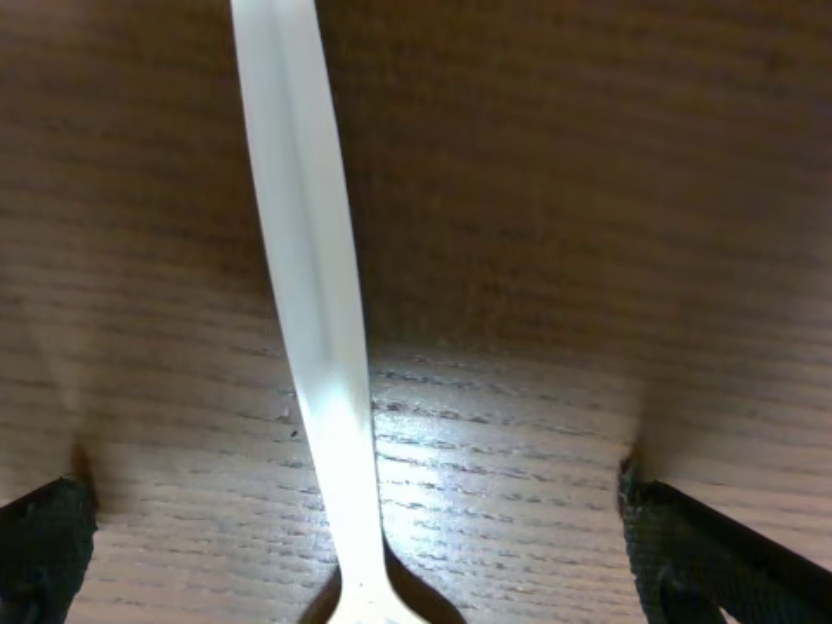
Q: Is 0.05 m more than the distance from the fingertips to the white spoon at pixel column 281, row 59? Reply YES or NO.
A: NO
